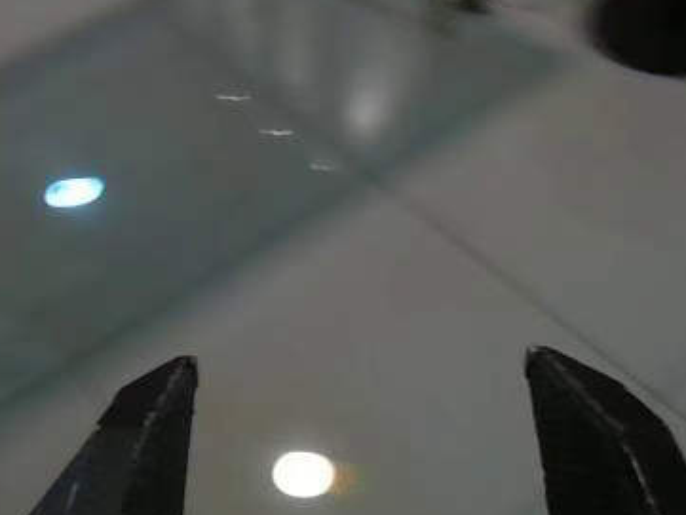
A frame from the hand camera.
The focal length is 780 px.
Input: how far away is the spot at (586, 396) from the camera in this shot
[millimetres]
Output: 94 millimetres
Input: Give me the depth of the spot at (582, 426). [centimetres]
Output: 9.2 centimetres
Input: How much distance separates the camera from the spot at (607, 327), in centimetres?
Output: 97.7 centimetres
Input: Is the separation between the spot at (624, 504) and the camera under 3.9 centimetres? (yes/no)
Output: No
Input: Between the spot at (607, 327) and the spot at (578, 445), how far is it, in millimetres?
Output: 936 millimetres
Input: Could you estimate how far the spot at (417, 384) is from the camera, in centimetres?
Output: 94.1 centimetres
